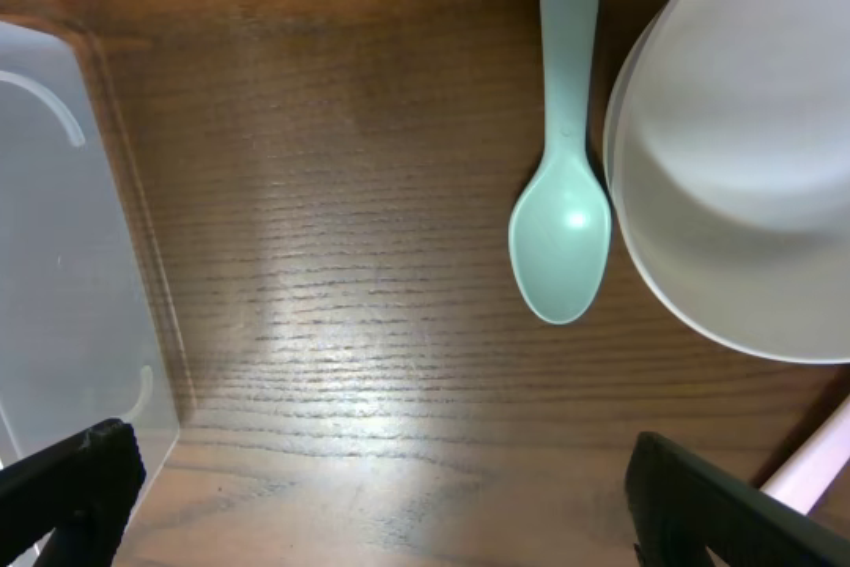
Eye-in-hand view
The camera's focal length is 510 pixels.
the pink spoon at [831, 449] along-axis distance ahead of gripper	0.077 m.
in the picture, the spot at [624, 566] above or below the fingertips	Below.
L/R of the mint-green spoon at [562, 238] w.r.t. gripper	Right.
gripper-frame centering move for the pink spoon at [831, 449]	Right: 0.172 m; down: 0.066 m.
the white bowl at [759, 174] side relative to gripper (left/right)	Right.
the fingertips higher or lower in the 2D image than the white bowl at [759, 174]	Lower.
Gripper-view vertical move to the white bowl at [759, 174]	Up.
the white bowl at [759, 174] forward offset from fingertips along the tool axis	0.093 m.
